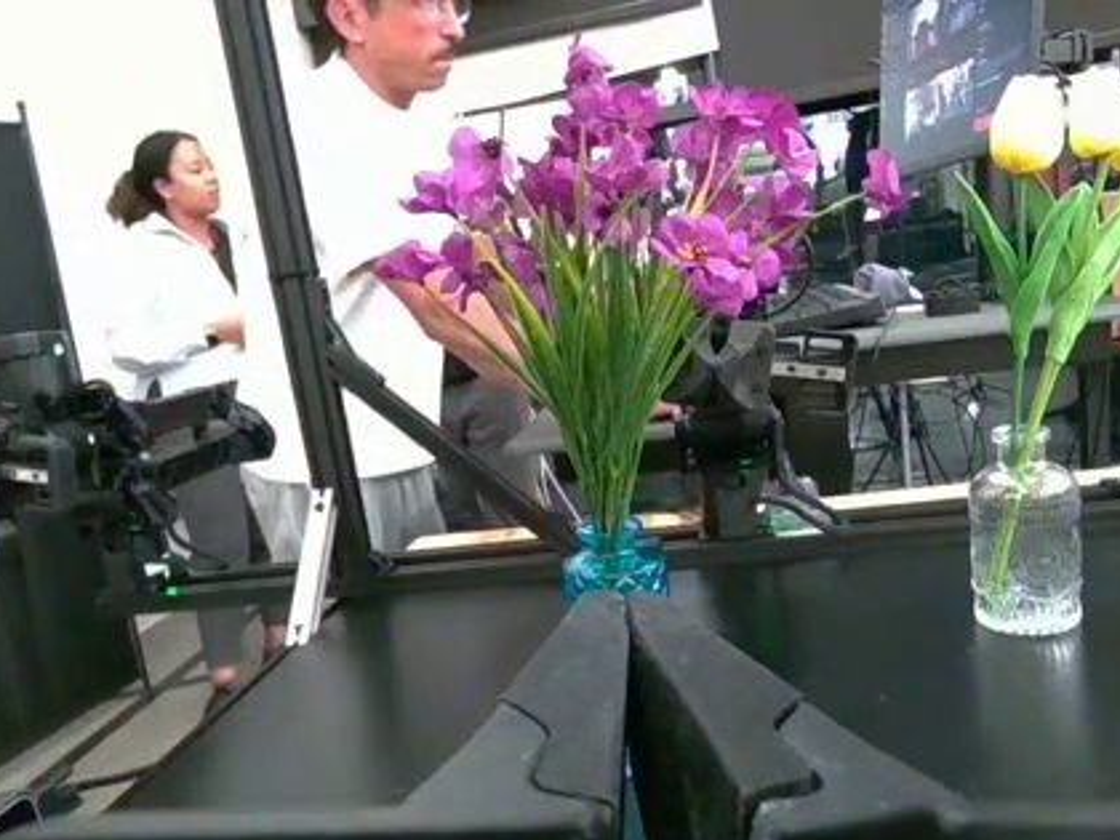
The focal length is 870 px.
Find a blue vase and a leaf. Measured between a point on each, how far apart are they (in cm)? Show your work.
Blue vase: at (620, 564), depth: about 44.0 cm
Leaf: at (985, 228), depth: about 48.6 cm
Difference across the image: about 28.1 cm
Depth difference = 48.6 - 44.0 = 4.6 cm
Straight-line distance = sqrt(difference across the image^2 + depth difference^2) = sqrt(28.1^2 + 4.6^2) = 28.5 cm
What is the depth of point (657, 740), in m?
0.08
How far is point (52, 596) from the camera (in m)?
2.50
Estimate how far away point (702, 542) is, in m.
0.76
